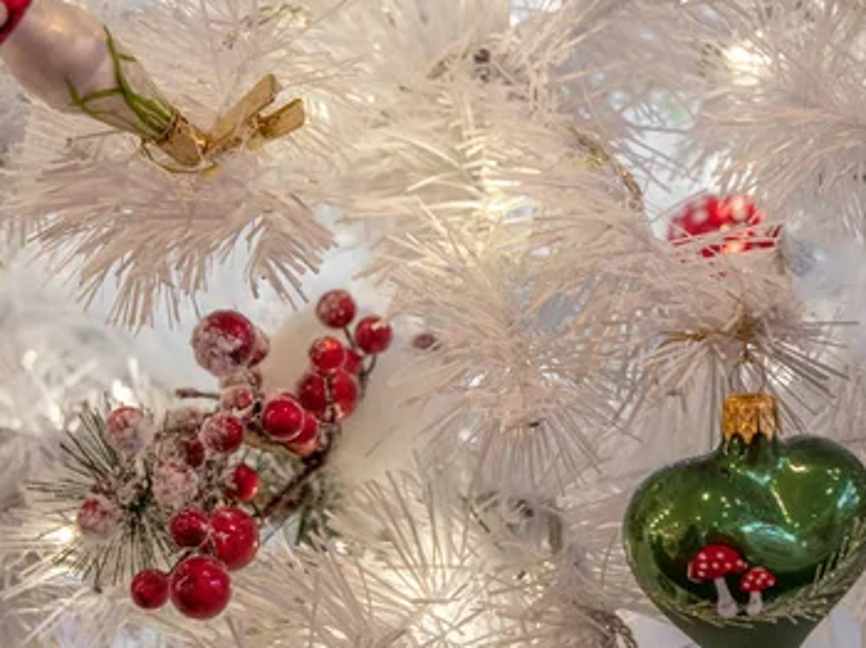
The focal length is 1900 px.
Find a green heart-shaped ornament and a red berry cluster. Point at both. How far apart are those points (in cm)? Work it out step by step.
Green heart-shaped ornament: pixel (753, 540), depth ~ 49.8 cm
Red berry cluster: pixel (223, 434), depth ~ 56.5 cm
Offset across the image ~ 14.6 cm
Depth offset = 56.5 - 49.8 = 6.7 cm
Total distance = sqrt(offset across the image**2 + depth offset**2) = sqrt(14.6**2 + 6.7**2) = 16.1 cm
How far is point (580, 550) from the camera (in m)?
0.585
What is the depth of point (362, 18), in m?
0.604
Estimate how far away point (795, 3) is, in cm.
61.1
